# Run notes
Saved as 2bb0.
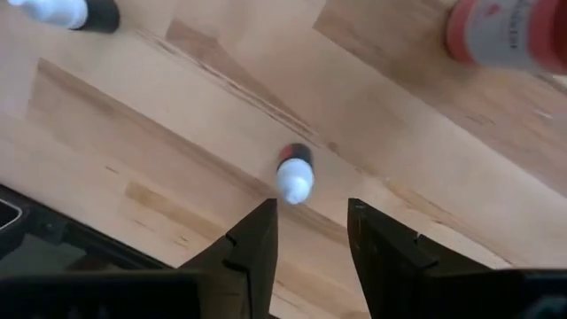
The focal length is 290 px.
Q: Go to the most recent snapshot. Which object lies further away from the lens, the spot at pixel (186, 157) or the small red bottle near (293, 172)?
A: the spot at pixel (186, 157)
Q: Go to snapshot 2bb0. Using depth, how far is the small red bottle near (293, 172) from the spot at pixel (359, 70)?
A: 6.4 centimetres
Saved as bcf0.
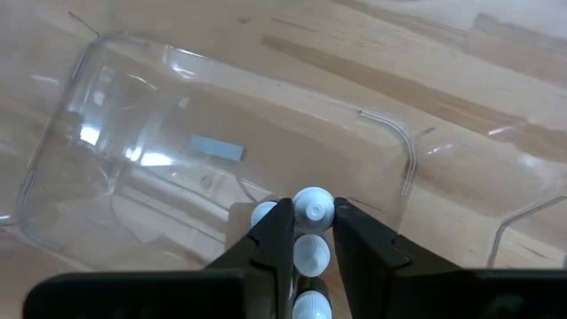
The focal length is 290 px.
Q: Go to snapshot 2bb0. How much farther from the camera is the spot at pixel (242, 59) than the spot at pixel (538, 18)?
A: 6.7 centimetres
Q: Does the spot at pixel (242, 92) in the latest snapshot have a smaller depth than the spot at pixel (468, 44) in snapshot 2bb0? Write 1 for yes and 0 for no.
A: 0
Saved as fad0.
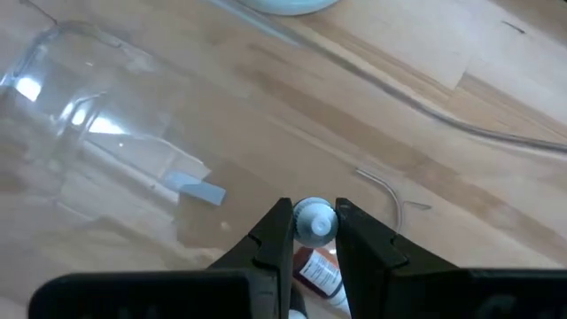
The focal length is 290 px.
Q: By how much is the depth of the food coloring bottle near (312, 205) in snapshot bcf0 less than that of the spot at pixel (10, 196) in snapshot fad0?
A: 5.1 centimetres
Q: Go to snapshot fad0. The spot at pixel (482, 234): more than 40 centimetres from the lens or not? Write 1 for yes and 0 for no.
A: 0
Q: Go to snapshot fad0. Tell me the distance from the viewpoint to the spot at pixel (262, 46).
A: 16.1 centimetres
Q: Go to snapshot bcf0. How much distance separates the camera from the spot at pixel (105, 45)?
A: 19.4 centimetres
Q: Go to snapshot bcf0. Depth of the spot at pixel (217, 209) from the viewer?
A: 17.6 centimetres
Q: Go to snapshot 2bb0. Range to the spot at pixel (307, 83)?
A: 15.2 centimetres
